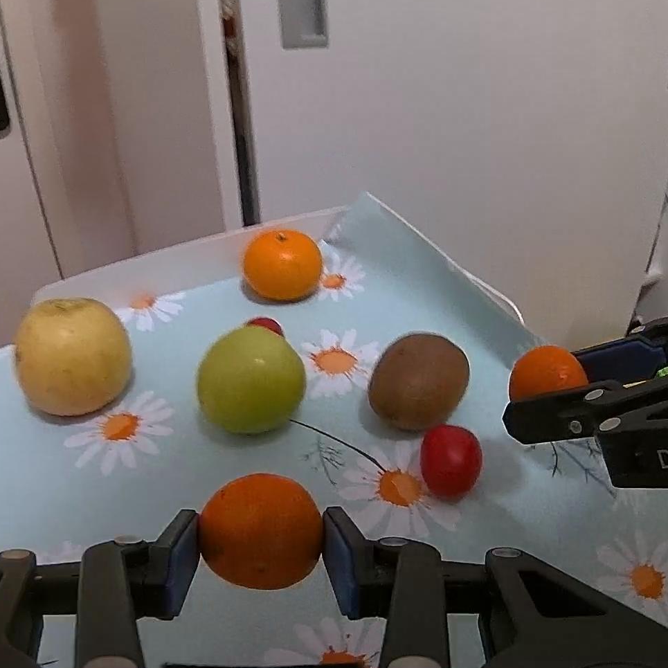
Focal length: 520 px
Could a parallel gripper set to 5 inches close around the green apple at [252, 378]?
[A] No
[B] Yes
B
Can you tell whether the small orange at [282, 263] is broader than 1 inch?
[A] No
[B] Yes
B
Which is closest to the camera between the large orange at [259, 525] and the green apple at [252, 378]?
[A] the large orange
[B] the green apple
A
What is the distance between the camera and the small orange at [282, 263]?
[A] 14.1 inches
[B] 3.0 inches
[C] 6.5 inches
A
